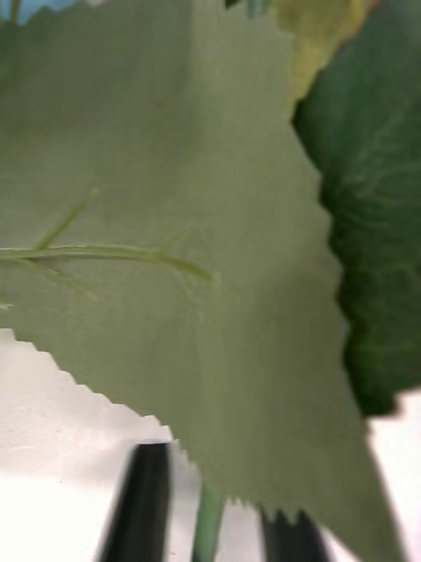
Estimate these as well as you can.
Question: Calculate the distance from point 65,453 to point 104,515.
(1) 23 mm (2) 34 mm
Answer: 1

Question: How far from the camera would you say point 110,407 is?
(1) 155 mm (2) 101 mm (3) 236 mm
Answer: 2

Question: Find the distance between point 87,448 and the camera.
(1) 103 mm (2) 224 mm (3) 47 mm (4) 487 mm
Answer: 1

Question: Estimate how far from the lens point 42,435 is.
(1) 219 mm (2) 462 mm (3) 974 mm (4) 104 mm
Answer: 4

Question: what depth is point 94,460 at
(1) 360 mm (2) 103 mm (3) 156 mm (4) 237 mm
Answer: 2

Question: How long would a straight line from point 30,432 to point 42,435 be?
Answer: 4 mm.

